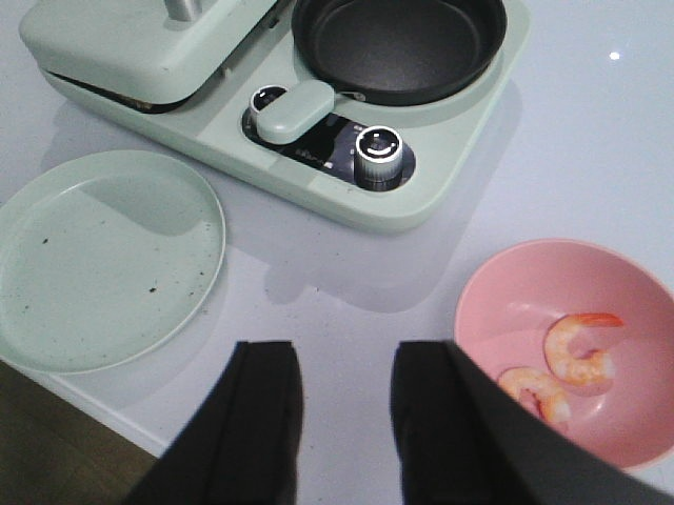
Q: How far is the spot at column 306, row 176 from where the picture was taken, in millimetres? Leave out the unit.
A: 358
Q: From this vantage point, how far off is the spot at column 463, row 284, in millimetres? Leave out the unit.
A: 379
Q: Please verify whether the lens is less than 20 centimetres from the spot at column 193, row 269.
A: No
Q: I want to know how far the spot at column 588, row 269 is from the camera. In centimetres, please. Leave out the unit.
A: 33.2
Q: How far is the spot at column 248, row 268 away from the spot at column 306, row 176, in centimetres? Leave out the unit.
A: 8.7
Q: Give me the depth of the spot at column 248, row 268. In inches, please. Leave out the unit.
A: 15.4
